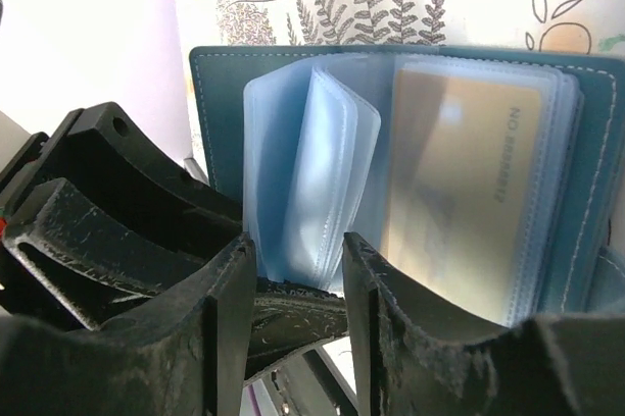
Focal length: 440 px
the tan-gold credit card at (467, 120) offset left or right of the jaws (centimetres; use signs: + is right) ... 4.8
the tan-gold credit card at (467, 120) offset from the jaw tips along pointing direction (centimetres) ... 1.4
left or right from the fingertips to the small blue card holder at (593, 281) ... right
